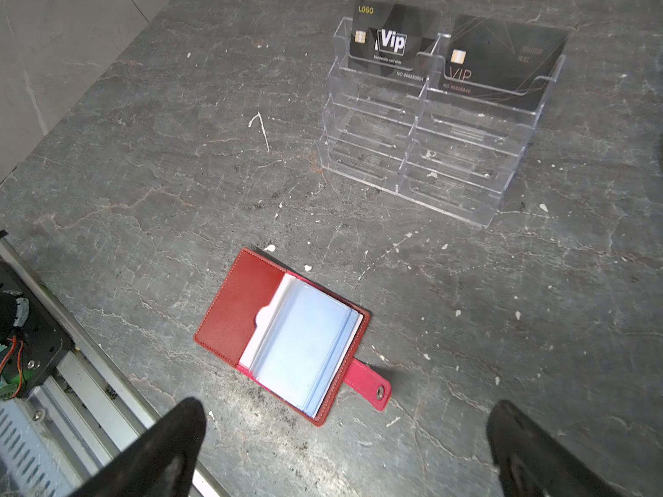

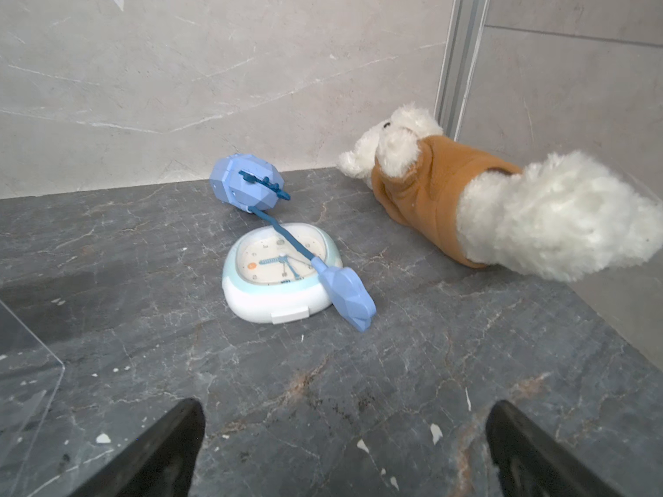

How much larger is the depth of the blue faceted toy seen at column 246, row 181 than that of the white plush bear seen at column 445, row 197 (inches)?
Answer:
2.2
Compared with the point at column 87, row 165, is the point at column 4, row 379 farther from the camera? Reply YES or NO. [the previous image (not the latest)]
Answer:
NO
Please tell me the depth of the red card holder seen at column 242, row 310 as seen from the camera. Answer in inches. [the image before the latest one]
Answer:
12.3
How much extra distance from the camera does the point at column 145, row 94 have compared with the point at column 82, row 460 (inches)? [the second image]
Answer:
8.9
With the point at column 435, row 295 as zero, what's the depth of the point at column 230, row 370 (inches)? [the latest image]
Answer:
-1.8
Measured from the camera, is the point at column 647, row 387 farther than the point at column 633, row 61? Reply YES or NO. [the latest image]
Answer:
NO
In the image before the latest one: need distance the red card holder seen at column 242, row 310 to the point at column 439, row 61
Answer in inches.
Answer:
11.6
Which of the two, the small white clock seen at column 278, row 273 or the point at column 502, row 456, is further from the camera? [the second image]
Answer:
small white clock seen at column 278, row 273
